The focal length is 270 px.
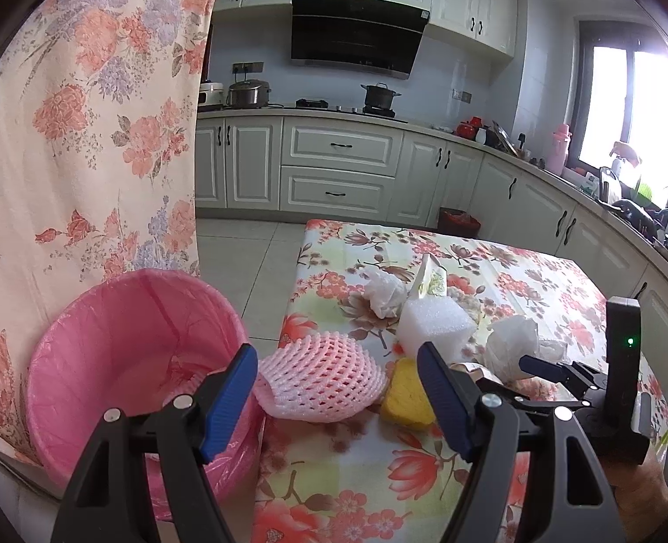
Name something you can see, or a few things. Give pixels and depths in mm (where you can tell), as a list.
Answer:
- crumpled tissue (385, 293): 321 mm
- yellow sponge (405, 394): 219 mm
- floral curtain (89, 131)
- pink foam fruit net (321, 377)
- pink-lined bin (133, 350): 268 mm
- white foam block (435, 324): 253 mm

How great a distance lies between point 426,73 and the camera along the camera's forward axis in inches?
64.12

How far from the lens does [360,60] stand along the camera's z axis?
5.049 feet

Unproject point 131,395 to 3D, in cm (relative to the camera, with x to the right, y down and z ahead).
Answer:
(-27.0, 16.1, 25.5)

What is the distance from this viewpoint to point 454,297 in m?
0.340

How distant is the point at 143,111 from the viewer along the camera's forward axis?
1.024 feet

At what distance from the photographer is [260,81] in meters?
1.457

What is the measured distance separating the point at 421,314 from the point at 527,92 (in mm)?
2122

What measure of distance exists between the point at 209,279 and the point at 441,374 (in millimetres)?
1386

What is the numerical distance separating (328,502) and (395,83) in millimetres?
2299

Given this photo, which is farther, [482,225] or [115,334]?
[482,225]

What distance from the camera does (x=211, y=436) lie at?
6.4cm

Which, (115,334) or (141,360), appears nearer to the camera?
(115,334)

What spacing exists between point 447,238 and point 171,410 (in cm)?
58.4

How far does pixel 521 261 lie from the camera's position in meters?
0.525

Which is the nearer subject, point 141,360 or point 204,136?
point 141,360

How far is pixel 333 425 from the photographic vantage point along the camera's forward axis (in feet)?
0.721

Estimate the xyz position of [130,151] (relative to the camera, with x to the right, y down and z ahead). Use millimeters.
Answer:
(-332, -198, 316)
